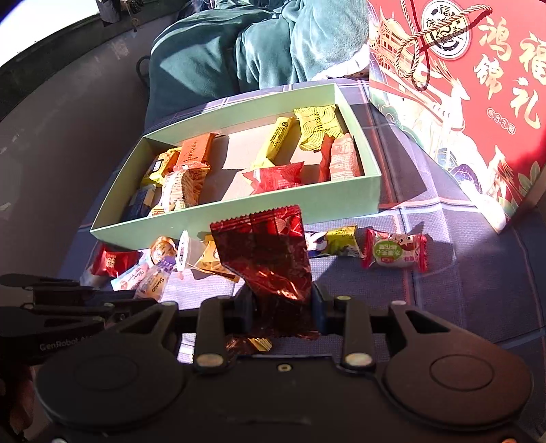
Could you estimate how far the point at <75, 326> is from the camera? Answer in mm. The camera is 95 mm from the point at <75, 326>.
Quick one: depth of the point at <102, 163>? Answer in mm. Roughly 972 mm from the viewpoint.
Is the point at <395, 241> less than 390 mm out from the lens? Yes.
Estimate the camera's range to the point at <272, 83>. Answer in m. That's 0.601 m.
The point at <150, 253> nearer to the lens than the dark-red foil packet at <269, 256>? No.
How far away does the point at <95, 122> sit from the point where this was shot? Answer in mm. 894 mm from the camera.
